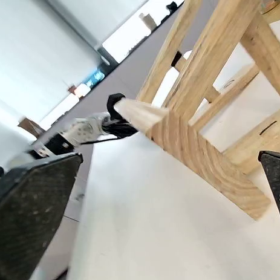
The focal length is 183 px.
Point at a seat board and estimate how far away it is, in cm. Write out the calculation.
Position in the image: (213, 164)
Opposite edges: (184, 164), (204, 138)
Size in the image = sqrt((204 - 184)**2 + (164 - 138)**2) = 33 px
Physical size ~ 2.5 cm
Distance from the camera = focal length * physical size / size in the image = 183 * 2.5 / 33 = 13.9 cm
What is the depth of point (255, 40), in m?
0.169
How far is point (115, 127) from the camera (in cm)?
44.9
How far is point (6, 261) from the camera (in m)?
0.051
